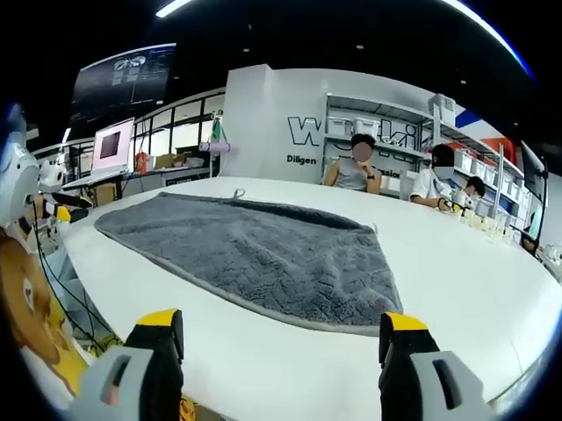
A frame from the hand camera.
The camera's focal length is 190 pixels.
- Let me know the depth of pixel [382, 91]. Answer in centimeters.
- Approx. 228.0 cm
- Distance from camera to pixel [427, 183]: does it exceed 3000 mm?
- No
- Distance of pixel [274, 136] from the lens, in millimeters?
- Approx. 3081 mm
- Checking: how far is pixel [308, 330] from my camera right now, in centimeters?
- Approx. 15.5 cm
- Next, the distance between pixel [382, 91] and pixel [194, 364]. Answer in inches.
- Approx. 149.5 in
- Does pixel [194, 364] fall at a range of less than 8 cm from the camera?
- No
